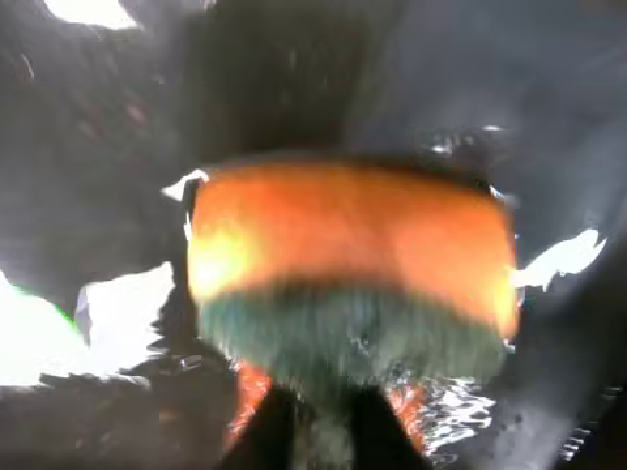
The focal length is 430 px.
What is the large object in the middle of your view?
A two-layered sponge.

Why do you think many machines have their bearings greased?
Grease reduces friction and wear between the moving parts.

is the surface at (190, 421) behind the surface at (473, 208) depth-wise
Yes

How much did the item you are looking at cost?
I can't tell its price from the photo.

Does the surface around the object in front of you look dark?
Yes, it does.

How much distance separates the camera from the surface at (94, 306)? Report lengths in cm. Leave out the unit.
8.9

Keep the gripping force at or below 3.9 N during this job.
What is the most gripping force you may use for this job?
I may use at most 3.9 N of gripping force.

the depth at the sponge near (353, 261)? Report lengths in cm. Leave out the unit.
7.8

